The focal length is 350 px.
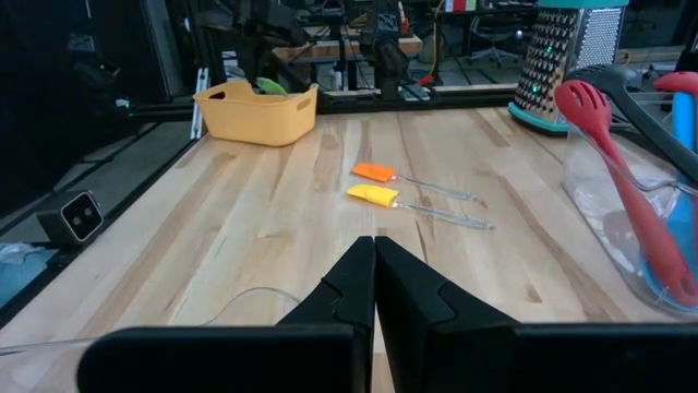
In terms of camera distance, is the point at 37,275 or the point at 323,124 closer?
the point at 37,275

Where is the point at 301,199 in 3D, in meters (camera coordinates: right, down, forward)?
(-0.060, 0.003, 0.448)

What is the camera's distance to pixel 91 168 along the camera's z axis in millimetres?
2399

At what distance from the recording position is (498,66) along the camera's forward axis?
3.52 metres

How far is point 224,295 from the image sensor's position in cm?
31.3

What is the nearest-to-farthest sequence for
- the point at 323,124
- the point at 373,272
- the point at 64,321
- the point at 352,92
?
the point at 373,272
the point at 64,321
the point at 323,124
the point at 352,92

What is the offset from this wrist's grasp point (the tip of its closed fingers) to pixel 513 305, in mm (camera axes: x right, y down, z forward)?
(122, 68, 175)

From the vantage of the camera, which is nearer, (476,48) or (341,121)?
(341,121)

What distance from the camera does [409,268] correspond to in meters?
0.08

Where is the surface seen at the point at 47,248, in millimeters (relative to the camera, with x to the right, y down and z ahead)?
(-326, 55, 378)

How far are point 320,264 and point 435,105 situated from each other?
501mm

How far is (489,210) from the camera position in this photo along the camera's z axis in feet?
1.32

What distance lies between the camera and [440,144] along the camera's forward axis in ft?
1.86

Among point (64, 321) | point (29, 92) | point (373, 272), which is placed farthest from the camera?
point (29, 92)

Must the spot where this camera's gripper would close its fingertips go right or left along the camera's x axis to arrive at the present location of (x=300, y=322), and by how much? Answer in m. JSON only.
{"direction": "left", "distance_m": 0.019}

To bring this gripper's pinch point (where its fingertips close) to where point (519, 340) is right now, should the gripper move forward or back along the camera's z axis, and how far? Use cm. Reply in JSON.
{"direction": "back", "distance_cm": 7.2}

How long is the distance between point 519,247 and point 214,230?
32.4 centimetres

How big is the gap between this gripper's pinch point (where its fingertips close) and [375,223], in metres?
0.28

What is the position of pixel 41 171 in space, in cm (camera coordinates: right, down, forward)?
(-189.2, -15.5, 215.9)

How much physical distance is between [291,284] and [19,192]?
249.5cm

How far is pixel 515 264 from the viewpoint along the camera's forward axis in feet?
1.06

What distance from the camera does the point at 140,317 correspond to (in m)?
0.30

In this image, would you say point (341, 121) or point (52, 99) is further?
point (52, 99)

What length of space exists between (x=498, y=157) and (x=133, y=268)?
48.3 centimetres

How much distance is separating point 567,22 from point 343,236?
1.480 feet

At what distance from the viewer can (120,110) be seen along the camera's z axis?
77.5 cm

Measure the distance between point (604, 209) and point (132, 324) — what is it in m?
0.47
